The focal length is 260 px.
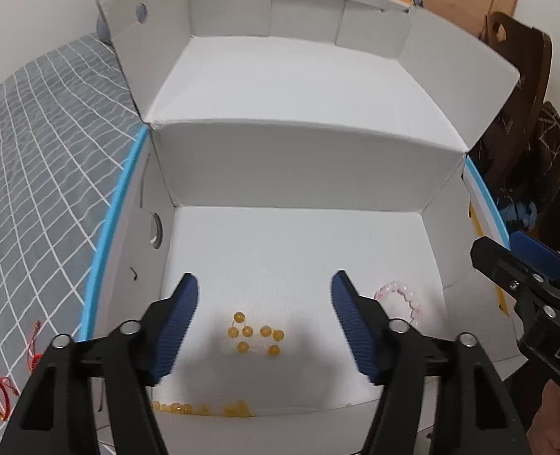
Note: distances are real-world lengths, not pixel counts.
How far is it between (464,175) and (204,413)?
35.5 centimetres

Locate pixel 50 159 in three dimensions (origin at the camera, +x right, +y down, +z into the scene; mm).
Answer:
(-407, -118, 305)

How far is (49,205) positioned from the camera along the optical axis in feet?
0.832

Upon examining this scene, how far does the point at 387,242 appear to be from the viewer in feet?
0.948

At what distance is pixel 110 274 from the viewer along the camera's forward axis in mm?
126

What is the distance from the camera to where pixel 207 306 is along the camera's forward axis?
224mm

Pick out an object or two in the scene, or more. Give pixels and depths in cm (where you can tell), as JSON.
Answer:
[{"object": "yellow bead bracelet", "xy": [247, 331]}, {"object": "white cardboard box", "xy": [299, 175], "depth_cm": 24.7}, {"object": "grey checked bedspread", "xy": [17, 192]}]

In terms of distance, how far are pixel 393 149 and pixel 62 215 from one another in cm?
40.4

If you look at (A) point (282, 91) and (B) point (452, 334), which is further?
(B) point (452, 334)

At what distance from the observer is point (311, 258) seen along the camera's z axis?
0.869 ft

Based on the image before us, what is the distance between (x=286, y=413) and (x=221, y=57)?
0.378 metres

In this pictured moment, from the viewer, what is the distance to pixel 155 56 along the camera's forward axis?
0.175 meters

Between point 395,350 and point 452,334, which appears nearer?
point 395,350

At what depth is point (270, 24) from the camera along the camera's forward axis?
0.280 metres

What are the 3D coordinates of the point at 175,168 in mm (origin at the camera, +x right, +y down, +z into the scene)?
(-98, -56, 223)

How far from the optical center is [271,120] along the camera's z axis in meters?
0.192

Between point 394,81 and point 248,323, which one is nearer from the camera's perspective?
point 248,323

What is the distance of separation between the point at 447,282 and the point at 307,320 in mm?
183
